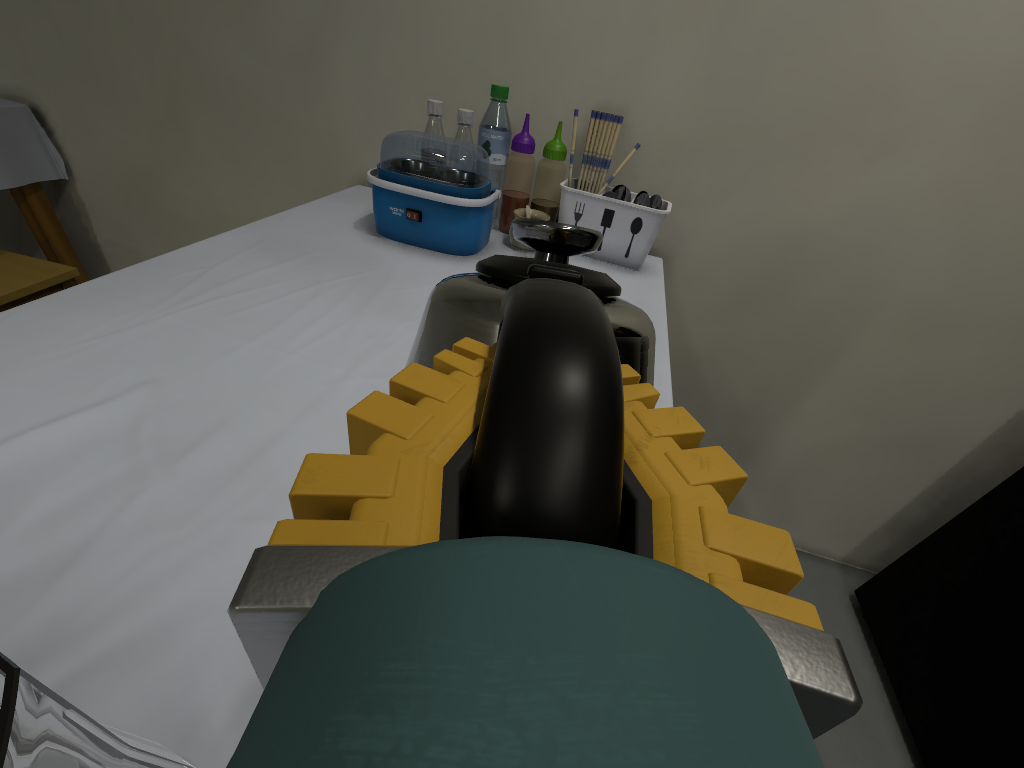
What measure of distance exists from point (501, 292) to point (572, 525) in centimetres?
8.6

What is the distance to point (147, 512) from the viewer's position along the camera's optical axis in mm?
287

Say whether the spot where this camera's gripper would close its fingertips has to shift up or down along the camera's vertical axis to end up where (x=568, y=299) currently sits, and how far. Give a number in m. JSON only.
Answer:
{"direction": "up", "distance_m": 0.029}

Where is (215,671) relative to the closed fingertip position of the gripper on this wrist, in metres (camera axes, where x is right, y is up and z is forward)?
(-0.166, -0.145, 0.107)

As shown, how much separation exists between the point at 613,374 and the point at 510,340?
0.022 m

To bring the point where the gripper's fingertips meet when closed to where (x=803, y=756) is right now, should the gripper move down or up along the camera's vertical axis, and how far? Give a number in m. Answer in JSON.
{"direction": "down", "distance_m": 0.025}

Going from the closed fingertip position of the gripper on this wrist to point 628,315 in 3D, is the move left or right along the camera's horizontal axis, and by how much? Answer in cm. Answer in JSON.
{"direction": "right", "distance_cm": 3.3}

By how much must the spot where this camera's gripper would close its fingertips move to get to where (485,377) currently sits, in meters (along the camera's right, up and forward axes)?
(-0.013, 0.010, -0.019)

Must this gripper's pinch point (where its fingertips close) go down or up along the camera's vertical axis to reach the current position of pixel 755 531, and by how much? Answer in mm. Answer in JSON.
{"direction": "down", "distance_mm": 17}

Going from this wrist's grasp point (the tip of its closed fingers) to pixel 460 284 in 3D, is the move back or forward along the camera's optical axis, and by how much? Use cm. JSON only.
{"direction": "forward", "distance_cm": 2.9}

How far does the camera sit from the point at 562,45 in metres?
0.733

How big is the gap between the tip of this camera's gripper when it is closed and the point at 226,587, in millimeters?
258

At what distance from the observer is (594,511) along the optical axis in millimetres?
74

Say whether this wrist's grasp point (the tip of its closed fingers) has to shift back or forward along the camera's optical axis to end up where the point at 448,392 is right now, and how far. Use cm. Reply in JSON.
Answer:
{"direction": "back", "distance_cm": 2.7}

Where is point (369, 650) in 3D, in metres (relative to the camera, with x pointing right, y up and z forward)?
(-0.013, -0.025, 0.039)

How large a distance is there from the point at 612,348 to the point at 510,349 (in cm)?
2.2

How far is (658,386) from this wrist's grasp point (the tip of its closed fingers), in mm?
418

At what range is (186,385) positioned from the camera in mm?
385

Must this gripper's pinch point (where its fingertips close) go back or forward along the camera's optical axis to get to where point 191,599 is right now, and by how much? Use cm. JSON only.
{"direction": "forward", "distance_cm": 13.3}

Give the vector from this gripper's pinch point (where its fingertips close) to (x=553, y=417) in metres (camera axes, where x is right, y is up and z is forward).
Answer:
(0.001, 0.003, -0.041)
